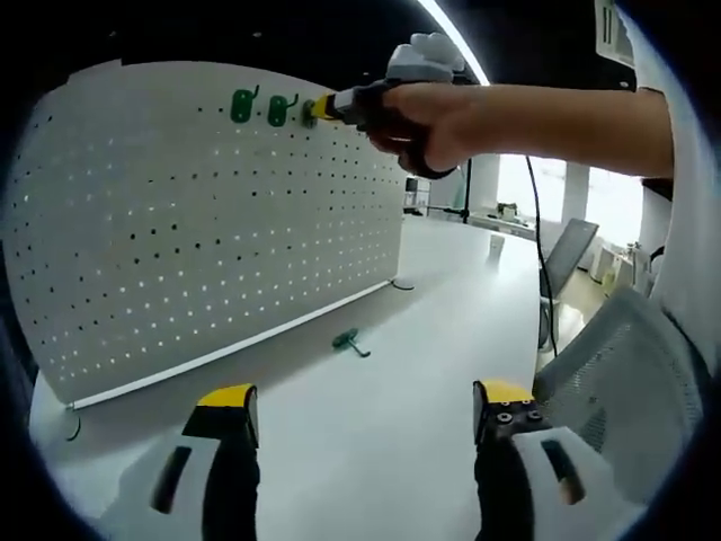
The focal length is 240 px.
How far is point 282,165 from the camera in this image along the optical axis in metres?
0.271

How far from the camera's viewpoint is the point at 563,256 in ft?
2.543

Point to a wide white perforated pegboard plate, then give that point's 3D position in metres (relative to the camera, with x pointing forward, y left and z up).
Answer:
(203,215), at (0.214, 0.176, 0.066)

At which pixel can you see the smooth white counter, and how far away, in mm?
[372, 417], 218 mm

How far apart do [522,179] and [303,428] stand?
5538mm

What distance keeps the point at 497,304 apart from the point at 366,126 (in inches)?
17.90

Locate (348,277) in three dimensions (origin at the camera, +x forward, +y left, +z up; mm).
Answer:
(443, 27, -4)

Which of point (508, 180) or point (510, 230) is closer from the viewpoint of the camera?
point (510, 230)

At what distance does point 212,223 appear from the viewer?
0.741 feet

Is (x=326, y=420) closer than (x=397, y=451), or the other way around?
(x=397, y=451)

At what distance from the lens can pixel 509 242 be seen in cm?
127.6

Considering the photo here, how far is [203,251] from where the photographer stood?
0.227 metres

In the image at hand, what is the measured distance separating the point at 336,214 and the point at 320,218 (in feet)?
0.107

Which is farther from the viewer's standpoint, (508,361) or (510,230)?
(510,230)

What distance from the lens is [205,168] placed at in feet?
0.650

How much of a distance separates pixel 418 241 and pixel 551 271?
2.180ft

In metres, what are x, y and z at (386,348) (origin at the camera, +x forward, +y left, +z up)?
(0.332, -0.034, -0.106)

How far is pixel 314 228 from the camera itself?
34.8 cm

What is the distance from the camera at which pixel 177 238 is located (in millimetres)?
197
